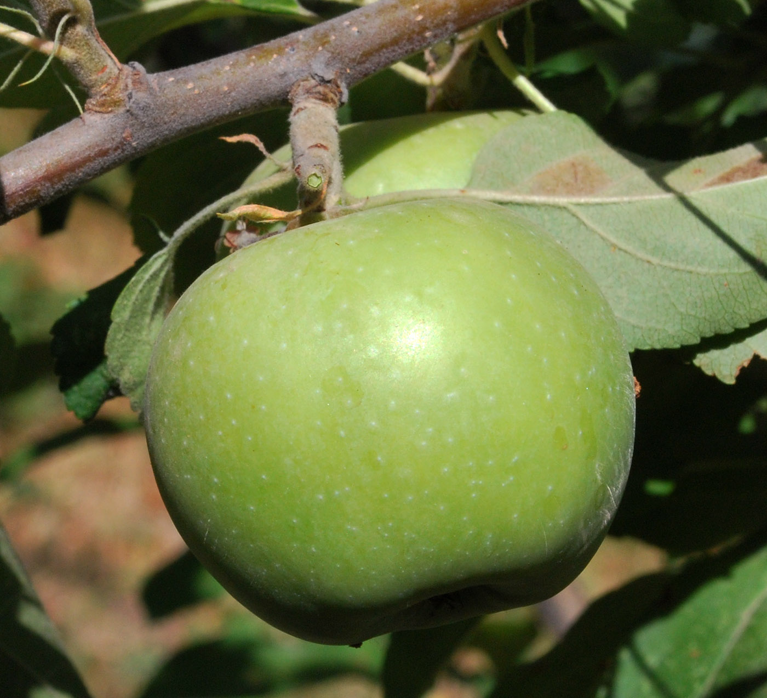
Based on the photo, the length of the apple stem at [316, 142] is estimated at two centimetres.
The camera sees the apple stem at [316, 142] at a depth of nineteen centimetres.
